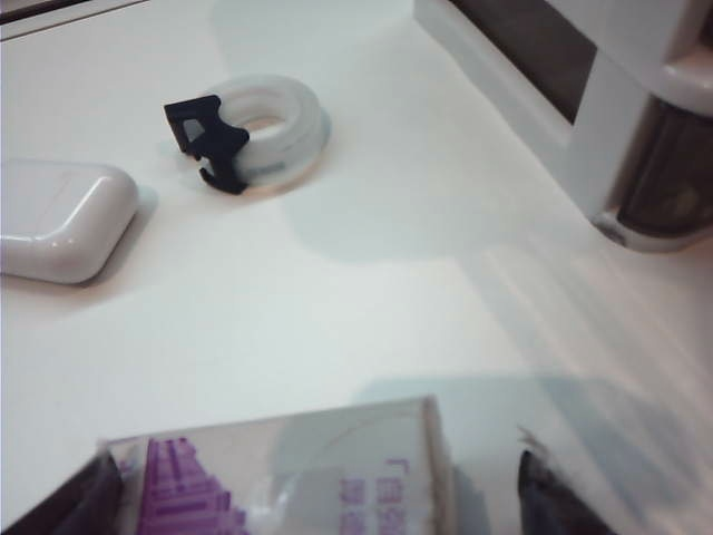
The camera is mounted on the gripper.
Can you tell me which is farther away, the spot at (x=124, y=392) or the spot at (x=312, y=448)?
the spot at (x=124, y=392)
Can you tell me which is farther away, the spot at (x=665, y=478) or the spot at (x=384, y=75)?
the spot at (x=384, y=75)
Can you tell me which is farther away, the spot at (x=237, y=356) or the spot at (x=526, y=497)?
the spot at (x=237, y=356)
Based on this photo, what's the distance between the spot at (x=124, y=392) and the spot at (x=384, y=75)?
approx. 0.158 m
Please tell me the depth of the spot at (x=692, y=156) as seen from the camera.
approx. 0.129 m
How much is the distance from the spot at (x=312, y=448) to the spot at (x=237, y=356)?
approx. 0.057 m
